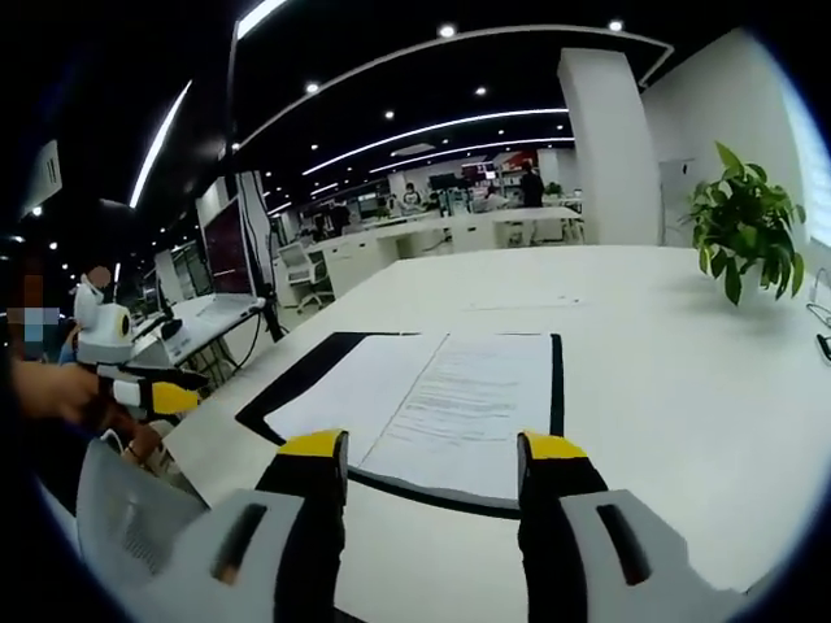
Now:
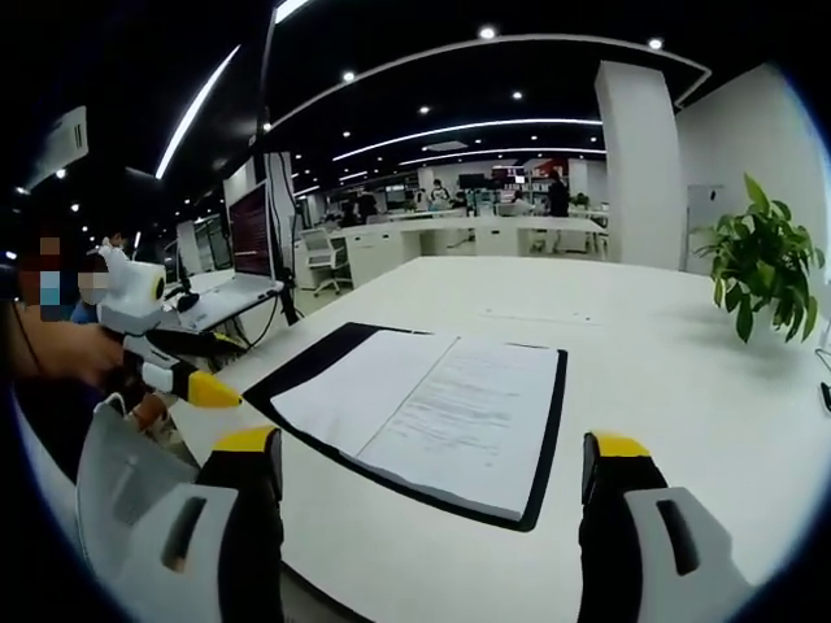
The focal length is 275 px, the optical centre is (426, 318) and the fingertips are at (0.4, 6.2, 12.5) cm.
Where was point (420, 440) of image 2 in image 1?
[422, 441]
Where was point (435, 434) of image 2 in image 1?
[438, 433]
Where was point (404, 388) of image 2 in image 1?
[400, 391]
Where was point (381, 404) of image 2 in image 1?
[377, 410]
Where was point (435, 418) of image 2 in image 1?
[435, 417]
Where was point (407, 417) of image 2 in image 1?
[406, 419]
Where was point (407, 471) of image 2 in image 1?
[413, 475]
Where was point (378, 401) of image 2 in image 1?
[374, 407]
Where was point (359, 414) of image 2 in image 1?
[356, 423]
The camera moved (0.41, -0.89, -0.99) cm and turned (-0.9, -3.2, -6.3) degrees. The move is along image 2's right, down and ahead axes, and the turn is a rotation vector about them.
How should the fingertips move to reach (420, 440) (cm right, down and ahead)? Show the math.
Same point in image 1: (422, 441)
Lens distortion: small
Without the rotation = (422, 441) rotated by (0.9, 3.2, 6.3) degrees = (424, 435)
Shift in y = 435 − 440 = -5 px, too small to triangulate
Depth ≈ 28.6 cm
Right of the camera ≈ -0.7 cm
Down from the camera ≈ 13.7 cm
Offset = (right, down, depth) − fingertips = (-0.7, 13.7, 28.6) − (0.4, 6.2, 12.5) = (-1.1, 7.5, 16.1) cm
Between the fingers? no
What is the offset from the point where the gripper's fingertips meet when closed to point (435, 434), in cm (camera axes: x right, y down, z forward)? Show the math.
Same point in image 1: (438, 433)
Lens distortion: small
Without the rotation = (438, 433) rotated by (0.9, 3.2, 6.3) degrees = (441, 430)
Shift in x = 441 − 435 = 6 px, too small to triangulate
Depth ≈ 29.3 cm
Right of the camera ≈ 1.1 cm
Down from the camera ≈ 13.2 cm
Offset = (right, down, depth) − fingertips = (1.1, 13.2, 29.3) − (0.4, 6.2, 12.5) = (0.7, 7.0, 16.8) cm
Between the fingers? no
